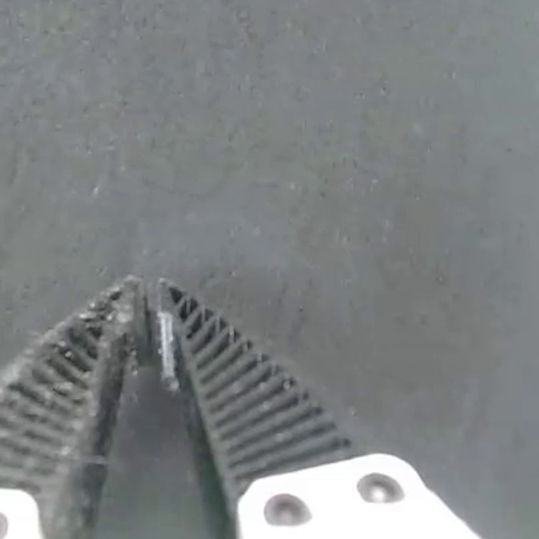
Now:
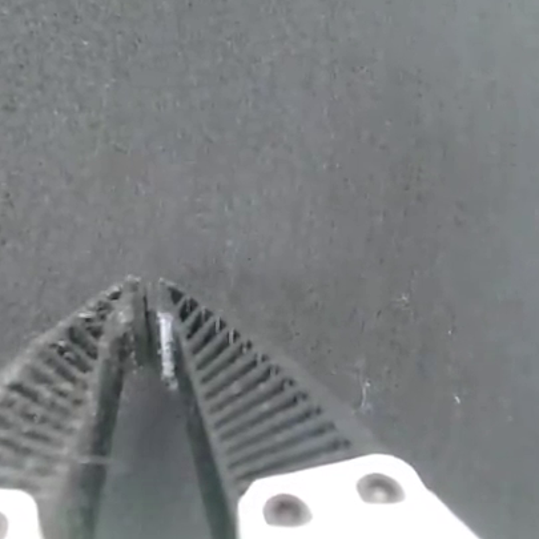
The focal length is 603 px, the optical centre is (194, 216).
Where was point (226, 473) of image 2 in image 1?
on the gripper
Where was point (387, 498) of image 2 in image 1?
on the gripper
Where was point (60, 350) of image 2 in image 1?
on the gripper
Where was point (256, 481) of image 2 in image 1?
on the gripper
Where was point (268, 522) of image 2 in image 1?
on the gripper
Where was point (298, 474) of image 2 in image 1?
on the gripper
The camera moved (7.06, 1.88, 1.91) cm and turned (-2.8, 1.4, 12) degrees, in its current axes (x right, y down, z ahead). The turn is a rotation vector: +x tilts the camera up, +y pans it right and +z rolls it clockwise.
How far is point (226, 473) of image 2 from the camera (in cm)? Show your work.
In image 1: it moves with the camera, so can't triangulate
Depth: about 8.5 cm
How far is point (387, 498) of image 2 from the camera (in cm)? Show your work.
In image 1: it moves with the camera, so can't triangulate
Depth: about 8.0 cm
